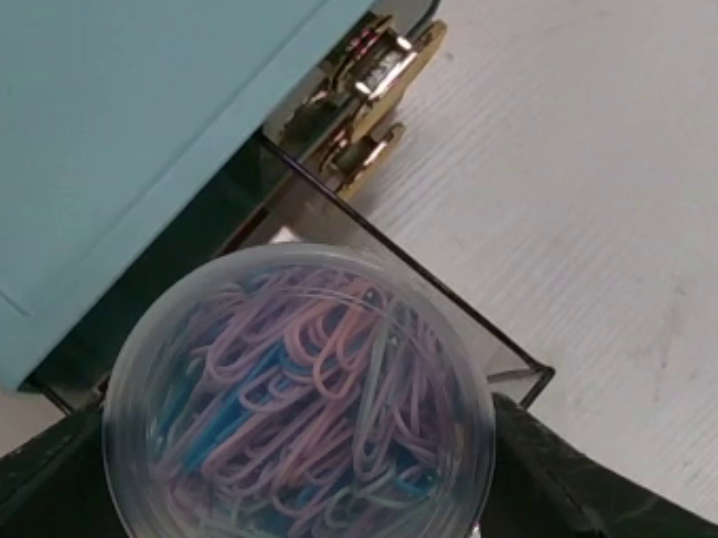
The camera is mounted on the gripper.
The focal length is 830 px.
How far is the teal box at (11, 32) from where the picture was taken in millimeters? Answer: 184 mm
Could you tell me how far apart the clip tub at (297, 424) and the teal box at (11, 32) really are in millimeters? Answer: 117 mm
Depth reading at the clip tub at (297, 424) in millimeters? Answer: 127 mm
